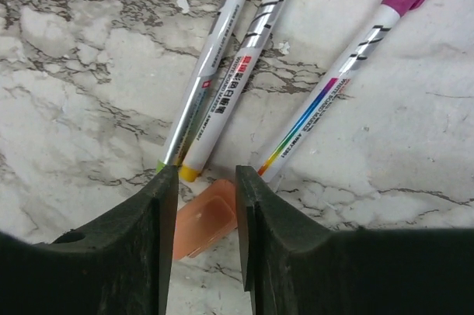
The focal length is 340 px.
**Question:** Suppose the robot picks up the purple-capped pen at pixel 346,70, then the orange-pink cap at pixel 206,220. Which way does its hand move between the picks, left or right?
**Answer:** left

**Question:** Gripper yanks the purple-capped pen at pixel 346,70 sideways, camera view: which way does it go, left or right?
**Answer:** left

